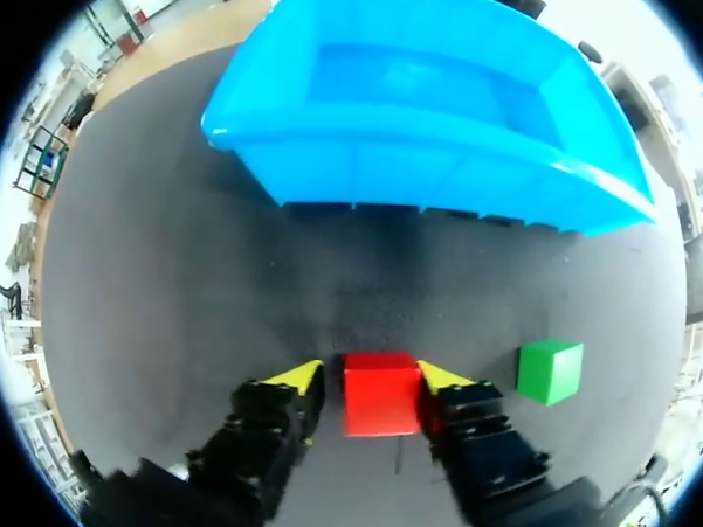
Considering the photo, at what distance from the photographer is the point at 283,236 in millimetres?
119

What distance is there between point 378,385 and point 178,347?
0.114 metres

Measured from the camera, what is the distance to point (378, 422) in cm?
7.9

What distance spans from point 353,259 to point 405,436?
3.79 inches

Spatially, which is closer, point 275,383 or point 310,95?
point 275,383

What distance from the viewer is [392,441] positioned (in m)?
0.103

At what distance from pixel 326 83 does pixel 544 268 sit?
0.593ft

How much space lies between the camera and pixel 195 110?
0.136 m

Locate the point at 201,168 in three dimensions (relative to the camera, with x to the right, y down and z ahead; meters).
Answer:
(-0.095, -0.060, 0.126)

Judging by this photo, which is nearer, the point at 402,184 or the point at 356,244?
the point at 402,184

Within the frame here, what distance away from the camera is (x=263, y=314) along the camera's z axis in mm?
114

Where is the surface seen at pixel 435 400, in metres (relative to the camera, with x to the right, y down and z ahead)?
(0.027, 0.045, 0.069)

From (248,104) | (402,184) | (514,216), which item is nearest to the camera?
(248,104)

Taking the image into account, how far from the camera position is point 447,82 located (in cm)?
13.1

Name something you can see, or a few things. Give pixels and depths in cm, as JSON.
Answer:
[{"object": "red cube", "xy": [381, 393], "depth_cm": 8.2}, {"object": "green cube", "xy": [549, 369], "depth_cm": 8.3}, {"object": "blue plastic box", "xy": [426, 127], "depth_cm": 5.2}]

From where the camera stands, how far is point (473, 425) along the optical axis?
53mm

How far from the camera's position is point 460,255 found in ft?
0.384

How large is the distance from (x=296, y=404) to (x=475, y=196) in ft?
0.354
